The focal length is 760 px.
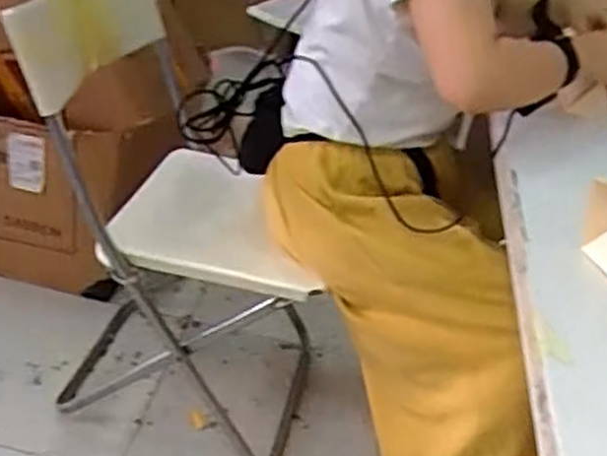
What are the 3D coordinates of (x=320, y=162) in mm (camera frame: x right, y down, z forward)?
(25, -95, 1103)

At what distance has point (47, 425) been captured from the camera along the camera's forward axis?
1330 mm

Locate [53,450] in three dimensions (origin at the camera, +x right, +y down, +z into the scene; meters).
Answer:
(-0.421, 0.375, 1.296)

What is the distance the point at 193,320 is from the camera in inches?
65.14

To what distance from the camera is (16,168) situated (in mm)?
1422

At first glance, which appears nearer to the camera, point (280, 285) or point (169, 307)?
point (280, 285)

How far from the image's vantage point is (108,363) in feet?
4.870

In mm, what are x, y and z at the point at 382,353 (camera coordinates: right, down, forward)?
(121, 191, 1170)

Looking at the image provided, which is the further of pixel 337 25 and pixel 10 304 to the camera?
pixel 10 304

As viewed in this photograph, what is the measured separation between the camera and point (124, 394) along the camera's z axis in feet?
4.591

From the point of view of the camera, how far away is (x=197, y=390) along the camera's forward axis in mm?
1428

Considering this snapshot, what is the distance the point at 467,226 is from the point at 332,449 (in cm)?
58.8

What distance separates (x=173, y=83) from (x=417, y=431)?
0.844 metres

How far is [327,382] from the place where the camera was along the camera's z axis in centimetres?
159.8

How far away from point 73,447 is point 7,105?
65.5cm

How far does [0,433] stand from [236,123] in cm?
66.6

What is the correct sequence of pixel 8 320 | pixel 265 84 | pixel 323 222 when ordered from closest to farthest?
pixel 323 222, pixel 265 84, pixel 8 320

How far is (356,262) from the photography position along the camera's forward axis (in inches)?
43.51

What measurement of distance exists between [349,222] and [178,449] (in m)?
0.559

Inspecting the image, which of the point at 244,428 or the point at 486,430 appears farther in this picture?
the point at 244,428

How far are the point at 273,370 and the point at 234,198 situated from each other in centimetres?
45.4

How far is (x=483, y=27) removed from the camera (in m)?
1.004

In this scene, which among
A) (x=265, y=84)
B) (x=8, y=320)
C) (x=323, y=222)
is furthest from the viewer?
(x=8, y=320)
